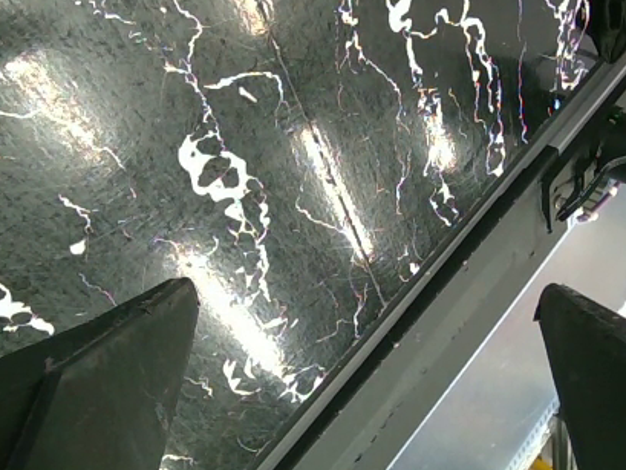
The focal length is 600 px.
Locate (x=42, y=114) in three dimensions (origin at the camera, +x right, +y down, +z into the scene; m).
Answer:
(-0.089, -0.040, 0.205)

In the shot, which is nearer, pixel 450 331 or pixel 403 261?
pixel 403 261

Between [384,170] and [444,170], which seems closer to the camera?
[384,170]

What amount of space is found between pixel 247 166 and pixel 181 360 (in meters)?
0.144

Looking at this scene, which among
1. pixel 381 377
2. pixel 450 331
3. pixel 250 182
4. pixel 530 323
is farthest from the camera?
pixel 530 323

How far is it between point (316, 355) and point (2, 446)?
301 mm

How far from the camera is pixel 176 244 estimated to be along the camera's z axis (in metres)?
0.265

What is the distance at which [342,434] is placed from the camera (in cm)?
43.1

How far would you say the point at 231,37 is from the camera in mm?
240

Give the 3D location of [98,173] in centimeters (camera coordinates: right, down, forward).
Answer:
(-7.8, -2.3, 22.8)

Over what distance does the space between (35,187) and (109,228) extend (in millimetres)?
33

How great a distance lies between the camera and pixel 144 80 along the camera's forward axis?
22.4 cm

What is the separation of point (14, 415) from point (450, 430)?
55.4 cm

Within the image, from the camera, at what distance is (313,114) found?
287mm

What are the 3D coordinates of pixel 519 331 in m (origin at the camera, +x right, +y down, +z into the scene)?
(0.215, 0.101, 0.606)

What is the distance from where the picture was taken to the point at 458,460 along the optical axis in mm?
628

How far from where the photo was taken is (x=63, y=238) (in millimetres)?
229

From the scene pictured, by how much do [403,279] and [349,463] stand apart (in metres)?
0.153

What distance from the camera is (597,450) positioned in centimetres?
10.9

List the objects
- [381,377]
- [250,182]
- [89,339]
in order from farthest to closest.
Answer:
[381,377] → [250,182] → [89,339]

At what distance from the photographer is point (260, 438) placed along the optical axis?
36.9 cm

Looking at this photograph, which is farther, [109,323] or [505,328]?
[505,328]

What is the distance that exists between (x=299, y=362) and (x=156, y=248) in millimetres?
139
